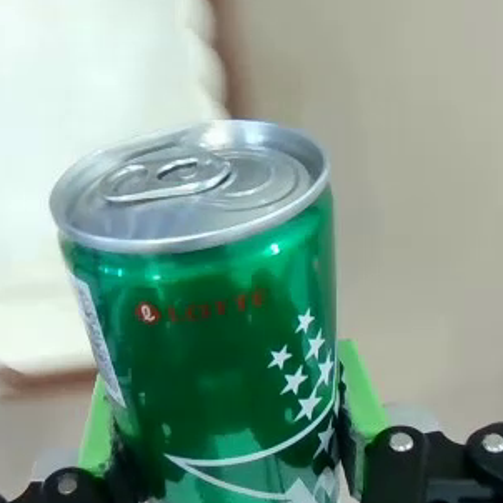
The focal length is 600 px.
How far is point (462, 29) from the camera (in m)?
0.451
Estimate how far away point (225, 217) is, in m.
0.104
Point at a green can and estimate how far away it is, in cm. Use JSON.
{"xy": [200, 229], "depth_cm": 10.2}
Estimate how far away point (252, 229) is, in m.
0.102
